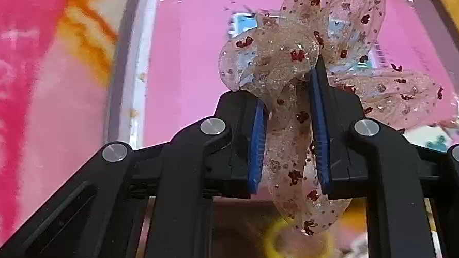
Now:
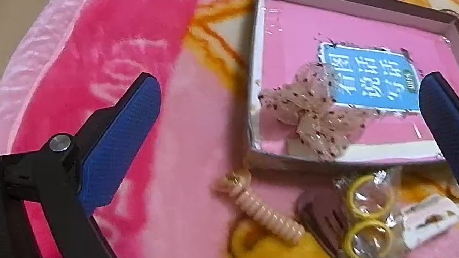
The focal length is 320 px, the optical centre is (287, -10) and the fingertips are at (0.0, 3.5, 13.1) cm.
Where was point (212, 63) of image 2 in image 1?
[87, 54]
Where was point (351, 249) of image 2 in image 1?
out of view
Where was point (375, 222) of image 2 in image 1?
out of view
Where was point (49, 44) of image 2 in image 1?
out of view
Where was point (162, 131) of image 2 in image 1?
[26, 152]
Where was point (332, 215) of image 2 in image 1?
out of view
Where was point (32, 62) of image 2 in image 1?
out of view
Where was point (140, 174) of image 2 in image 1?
[6, 209]
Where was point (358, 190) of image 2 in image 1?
[277, 237]
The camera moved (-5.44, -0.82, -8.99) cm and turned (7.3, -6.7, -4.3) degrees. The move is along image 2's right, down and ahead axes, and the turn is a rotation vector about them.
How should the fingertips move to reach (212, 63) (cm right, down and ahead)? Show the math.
In image 1: (87, 54)
Lens distortion: too large to triangulate
Depth ≈ 29.6 cm
Right of the camera ≈ -7.2 cm
Down from the camera ≈ 7.0 cm
From the fingertips = (right, down, depth) - fingertips = (-7.2, 7.0, 29.6) - (0.0, 3.5, 13.1) = (-7.2, 3.5, 16.5) cm
Between the fingers? no
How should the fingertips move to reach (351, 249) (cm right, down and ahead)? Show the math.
In image 1: out of view, so can't triangulate
Depth ≈ 17.2 cm
Right of the camera ≈ 4.7 cm
Down from the camera ≈ 18.9 cm
From the fingertips = (right, down, depth) - fingertips = (4.7, 18.9, 17.2) - (0.0, 3.5, 13.1) = (4.7, 15.4, 4.1) cm
Between the fingers? no
